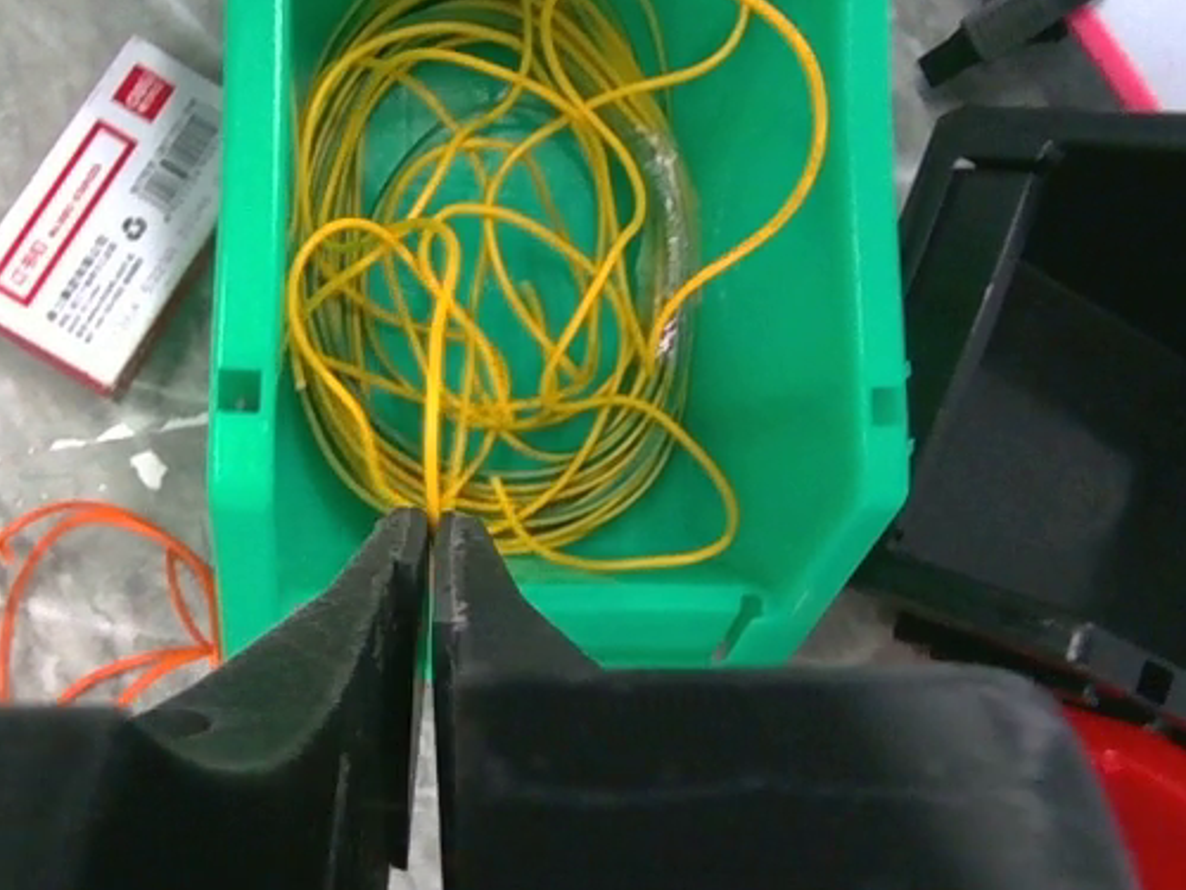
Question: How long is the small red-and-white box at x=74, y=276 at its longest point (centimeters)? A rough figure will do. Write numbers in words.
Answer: seven centimetres

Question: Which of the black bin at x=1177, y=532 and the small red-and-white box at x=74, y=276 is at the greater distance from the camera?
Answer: the black bin

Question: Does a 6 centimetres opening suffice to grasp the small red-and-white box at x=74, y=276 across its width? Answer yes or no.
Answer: yes

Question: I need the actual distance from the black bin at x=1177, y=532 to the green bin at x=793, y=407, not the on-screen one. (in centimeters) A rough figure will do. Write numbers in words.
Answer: sixteen centimetres

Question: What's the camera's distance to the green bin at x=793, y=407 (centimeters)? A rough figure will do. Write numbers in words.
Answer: twenty centimetres

